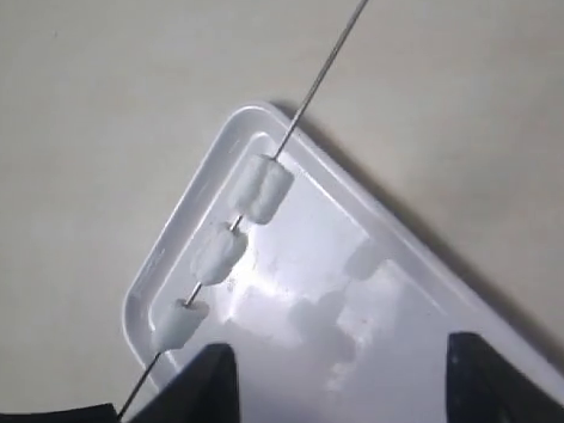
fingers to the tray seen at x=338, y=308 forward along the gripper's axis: 6.6 in
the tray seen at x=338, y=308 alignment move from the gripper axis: right 0.1 in, down 2.9 in
